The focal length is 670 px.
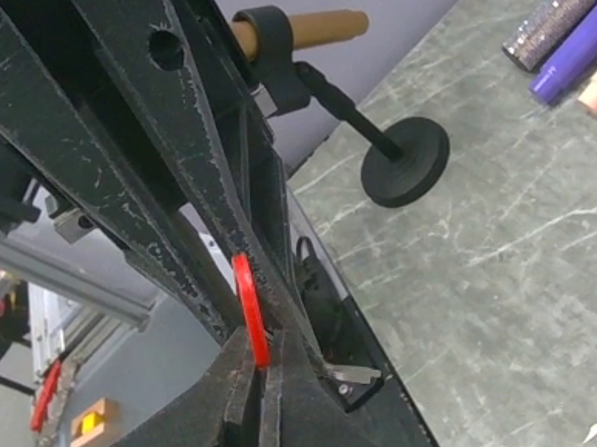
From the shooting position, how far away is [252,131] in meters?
0.207

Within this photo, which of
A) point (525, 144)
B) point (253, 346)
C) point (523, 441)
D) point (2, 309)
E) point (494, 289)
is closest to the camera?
point (253, 346)

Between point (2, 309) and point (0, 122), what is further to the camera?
point (2, 309)

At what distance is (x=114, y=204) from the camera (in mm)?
160

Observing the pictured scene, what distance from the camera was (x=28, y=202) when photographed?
1.721ft

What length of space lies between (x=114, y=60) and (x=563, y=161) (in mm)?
550

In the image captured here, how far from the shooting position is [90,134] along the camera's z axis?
156 millimetres

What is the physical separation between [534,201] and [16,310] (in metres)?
1.176

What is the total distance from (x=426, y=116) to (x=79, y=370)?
0.665 meters

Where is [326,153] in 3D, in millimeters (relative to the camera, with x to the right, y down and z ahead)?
(35, -90, 872)

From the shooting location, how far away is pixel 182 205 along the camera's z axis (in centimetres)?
16.7

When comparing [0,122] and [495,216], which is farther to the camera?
[495,216]

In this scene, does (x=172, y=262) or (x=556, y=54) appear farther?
(x=556, y=54)

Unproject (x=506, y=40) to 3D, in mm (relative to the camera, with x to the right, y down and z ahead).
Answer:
(214, -188, 700)

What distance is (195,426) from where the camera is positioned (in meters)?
0.087

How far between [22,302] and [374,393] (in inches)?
40.81

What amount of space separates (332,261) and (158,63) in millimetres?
623

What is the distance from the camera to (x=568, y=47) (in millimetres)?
641

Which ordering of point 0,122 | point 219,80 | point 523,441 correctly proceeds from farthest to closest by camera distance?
point 523,441 > point 219,80 > point 0,122

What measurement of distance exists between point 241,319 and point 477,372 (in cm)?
46.6

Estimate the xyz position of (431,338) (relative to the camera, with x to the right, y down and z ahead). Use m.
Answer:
(0.125, 0.109, 0.630)

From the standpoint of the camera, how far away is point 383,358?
0.658m

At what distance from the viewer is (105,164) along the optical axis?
0.158m
